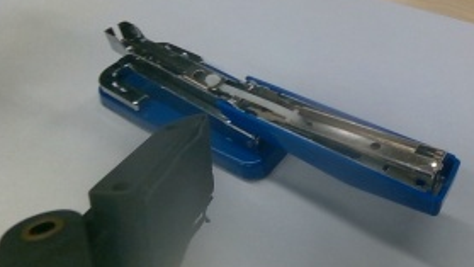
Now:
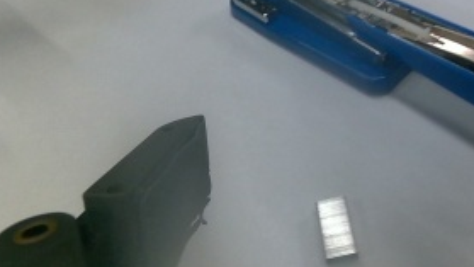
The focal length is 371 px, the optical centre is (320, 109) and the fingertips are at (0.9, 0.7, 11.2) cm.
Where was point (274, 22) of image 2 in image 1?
[145, 110]
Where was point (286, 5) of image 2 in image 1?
[158, 92]
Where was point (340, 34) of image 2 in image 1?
[214, 120]
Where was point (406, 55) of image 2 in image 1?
[278, 138]
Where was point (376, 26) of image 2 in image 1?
[246, 110]
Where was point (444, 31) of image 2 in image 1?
[311, 112]
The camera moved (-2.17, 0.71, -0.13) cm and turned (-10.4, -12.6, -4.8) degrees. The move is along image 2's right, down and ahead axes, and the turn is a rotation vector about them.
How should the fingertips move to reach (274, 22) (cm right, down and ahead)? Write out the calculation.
Match in image 1: (145, 110)
Lens distortion: small
With the camera's turn undone = (145, 110) rotated by (10.4, 12.6, 4.8) degrees = (238, 34)
Shift in x = 238 - 274 = -36 px
Pixels from centre = 238 - 320 = -82 px
Depth = (focal length · move right - pixels from centre · move ahead) / shift = (371 · (-2.17) - (-82) · (-0.13)) / (-36) = (-805.07 - 10.66) / (-36) = -815.73 / (-36) = 22.7 cm
Right of the camera = (x - centre x) · depth / focal length = (274 - 320) · 22.7 / 371 = -2.8 cm
Down from the camera = (y - centre y) · depth / focal length = (22 - 109) · 22.7 / 371 = -5.3 cm
From the fingertips = (right, down, depth) - fingertips = (-2.8, -5.3, 22.7) - (0.9, 0.7, 11.2) = (-3.7, -6.0, 11.5) cm
Would the fingertips close on that exact spot? no
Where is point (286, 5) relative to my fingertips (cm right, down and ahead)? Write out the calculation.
Match in image 1: (158, 92)
Lens distortion: small
With the camera's turn undone = (158, 92) rotated by (10.4, 12.6, 4.8) degrees = (250, 17)
Shift in x = 250 - 286 = -36 px
Pixels from centre = 250 - 320 = -70 px
Depth = (focal length · move right - pixels from centre · move ahead) / shift = (371 · (-2.17) - (-70) · (-0.13)) / (-36) = (-805.07 - 9.1) / (-36) = -814.17 / (-36) = 22.6 cm
Right of the camera = (x - centre x) · depth / focal length = (286 - 320) · 22.6 / 371 = -2.1 cm
Down from the camera = (y - centre y) · depth / focal length = (5 - 109) · 22.6 / 371 = -6.3 cm
From the fingertips = (right, down, depth) - fingertips = (-2.1, -6.3, 22.6) - (0.9, 0.7, 11.2) = (-3.0, -7.0, 11.4) cm
Would the fingertips close on that exact spot? no
